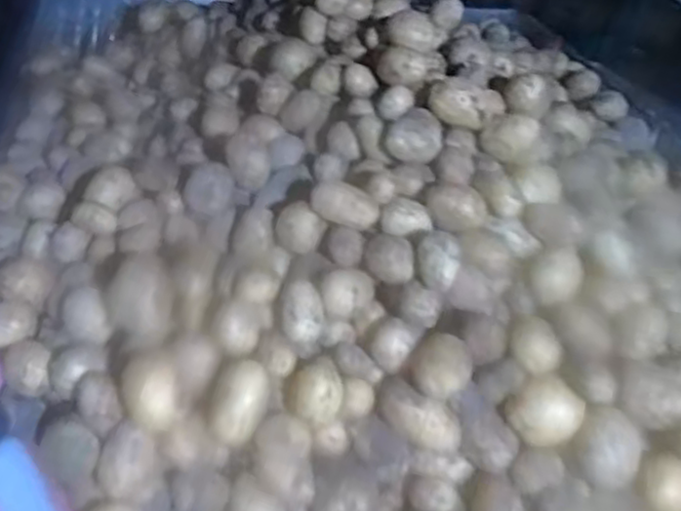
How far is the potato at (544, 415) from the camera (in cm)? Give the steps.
Edges: (521, 387), (571, 438)
Actual size: about 5.5 cm
Size in the image = sqrt((571 - 521)^2 + (438 - 387)^2) = 71 px
Focal length: about 700 px
Depth = focal length * actual size / size in the image = 700 * 5.5 / 71 = 54.2 cm
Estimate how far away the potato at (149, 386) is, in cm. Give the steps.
Edges: (153, 351), (153, 432)
Actual size: about 6.0 cm
Size in the image = 432 - 351 = 81 px
Depth = focal length * actual size / size in the image = 700 * 6.0 / 81 = 51.9 cm
